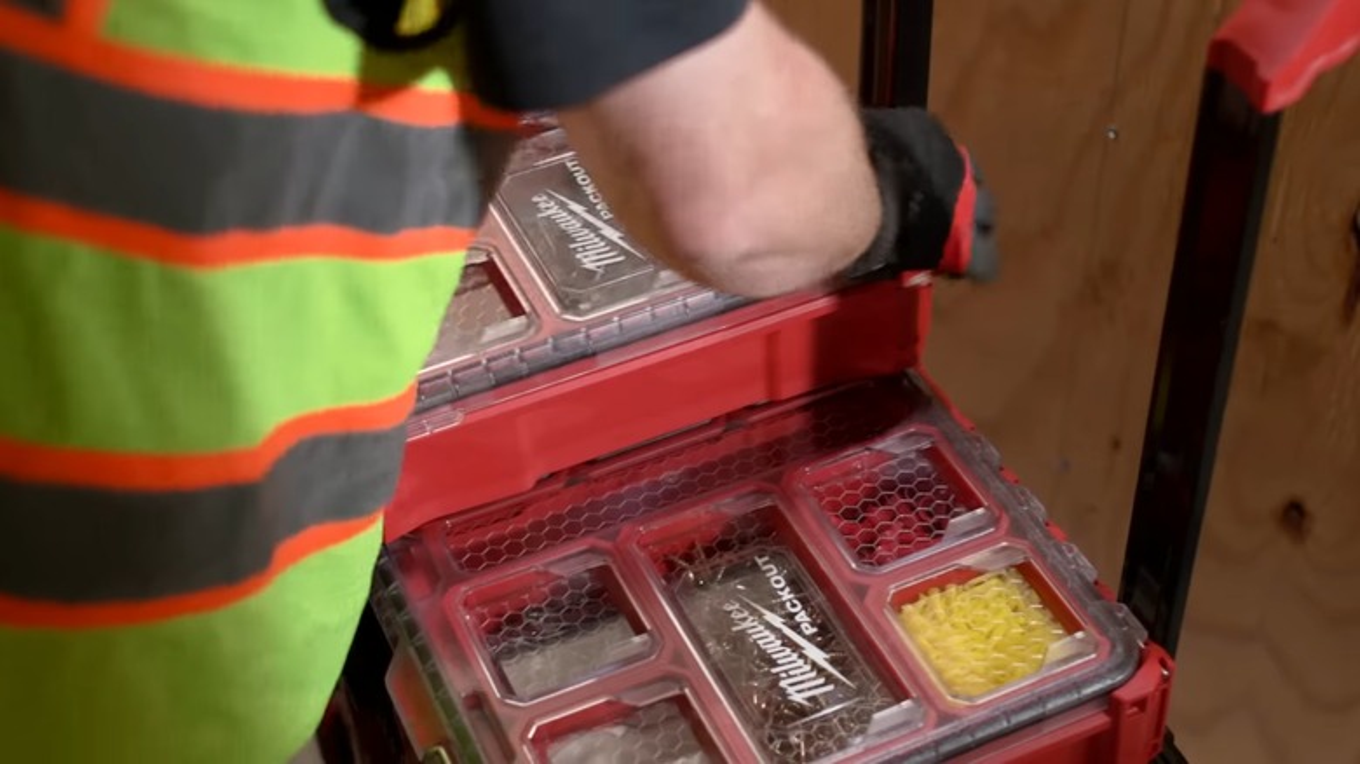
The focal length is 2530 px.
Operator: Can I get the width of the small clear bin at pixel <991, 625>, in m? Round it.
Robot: Approximately 0.10 m
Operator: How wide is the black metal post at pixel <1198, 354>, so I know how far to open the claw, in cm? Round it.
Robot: Approximately 4 cm
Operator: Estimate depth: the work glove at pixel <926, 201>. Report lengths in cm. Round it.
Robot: Approximately 145 cm
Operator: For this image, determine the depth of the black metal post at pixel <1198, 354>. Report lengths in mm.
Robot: Approximately 1401 mm
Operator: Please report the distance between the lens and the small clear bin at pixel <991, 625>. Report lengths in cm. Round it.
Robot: Approximately 155 cm
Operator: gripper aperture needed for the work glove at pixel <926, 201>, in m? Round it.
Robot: Approximately 0.10 m
